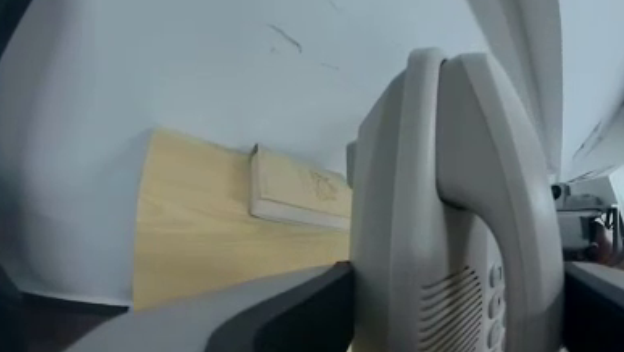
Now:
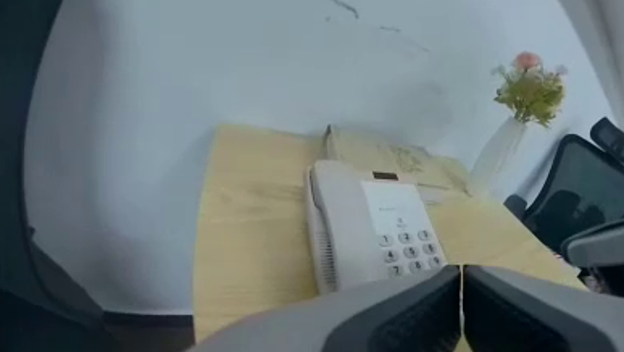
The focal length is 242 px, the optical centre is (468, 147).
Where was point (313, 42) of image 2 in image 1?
[254, 66]
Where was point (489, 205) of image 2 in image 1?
hidden
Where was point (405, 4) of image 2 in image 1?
[347, 44]
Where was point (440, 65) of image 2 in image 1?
[371, 101]
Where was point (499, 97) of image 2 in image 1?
hidden
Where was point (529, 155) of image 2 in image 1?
hidden
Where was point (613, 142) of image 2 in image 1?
hidden
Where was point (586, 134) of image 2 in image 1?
hidden
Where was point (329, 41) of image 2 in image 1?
[270, 67]
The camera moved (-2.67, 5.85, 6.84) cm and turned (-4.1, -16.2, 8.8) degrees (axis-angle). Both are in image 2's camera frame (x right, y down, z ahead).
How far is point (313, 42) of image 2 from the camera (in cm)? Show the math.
Same point in image 1: (254, 66)
Lens distortion: too large to triangulate
Depth: about 35.2 cm
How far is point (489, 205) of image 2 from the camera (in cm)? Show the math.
Same point in image 1: hidden, so can't triangulate
Depth: about 58.6 cm
